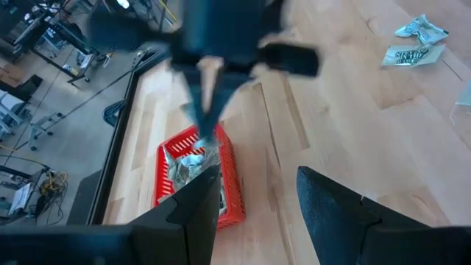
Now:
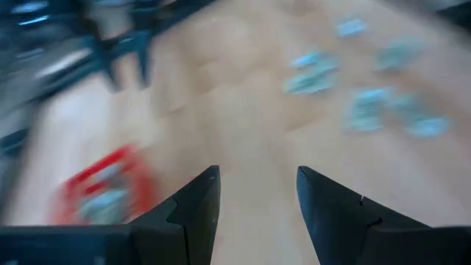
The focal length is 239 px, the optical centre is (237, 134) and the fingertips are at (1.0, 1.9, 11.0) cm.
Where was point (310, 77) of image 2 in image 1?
[414, 49]
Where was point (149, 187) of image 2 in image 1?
[232, 153]
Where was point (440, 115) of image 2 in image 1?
out of view
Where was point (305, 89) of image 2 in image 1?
[407, 62]
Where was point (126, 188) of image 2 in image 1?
[211, 153]
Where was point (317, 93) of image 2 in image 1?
[421, 67]
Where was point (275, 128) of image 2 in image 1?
[366, 106]
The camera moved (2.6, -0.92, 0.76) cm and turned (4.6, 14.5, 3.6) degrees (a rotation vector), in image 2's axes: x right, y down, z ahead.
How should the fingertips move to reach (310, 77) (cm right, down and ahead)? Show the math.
Match in image 1: (414, 49)
Lens distortion: small
Without the rotation = (414, 49) rotated by (-4.6, -14.5, -3.6) degrees = (327, 72)
Disparity in x = 327 - 310 = 17 px
Pixels from centre = 327 - 237 = 90 px
Depth = (focal length × move right - pixels from centre × move ahead) / disparity = (239 × 2.6 - 90 × 0.76) / 17 = (621.4 - 68.4) / 17 = 553 / 17 = 32.5 cm
Right of the camera = (x - centre x) × depth / focal length = (310 - 237) × 32.5 / 239 = 9.9 cm
Down from the camera = (y - centre y) × depth / focal length = (77 - 134) × 32.5 / 239 = -7.8 cm
From the fingertips = (right, down, depth) - fingertips = (9.9, -7.8, 32.5) - (1.0, 1.9, 11.0) = (8.9, -9.7, 21.5) cm
Would closing now pinch that exact spot? no
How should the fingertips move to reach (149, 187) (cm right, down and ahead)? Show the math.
Match in image 1: (232, 153)
Lens distortion: small
Without the rotation = (232, 153) rotated by (-4.6, -14.5, -3.6) degrees = (171, 176)
Disparity in x = 171 - 149 = 22 px
Pixels from centre = 171 - 237 = -66 px
Depth = (focal length × move right - pixels from centre × move ahead) / disparity = (239 × 2.6 - (-66) × 0.76) / 22 = (621.4 - (-50.16)) / 22 = 671.56 / 22 = 30.5 cm
Right of the camera = (x - centre x) × depth / focal length = (149 - 237) × 30.5 / 239 = -11.2 cm
Down from the camera = (y - centre y) × depth / focal length = (187 - 134) × 30.5 / 239 = 6.8 cm
From the fingertips = (right, down, depth) - fingertips = (-11.2, 6.8, 30.5) - (1.0, 1.9, 11.0) = (-12.2, 4.9, 19.5) cm
Would closing now pinch that exact spot? no
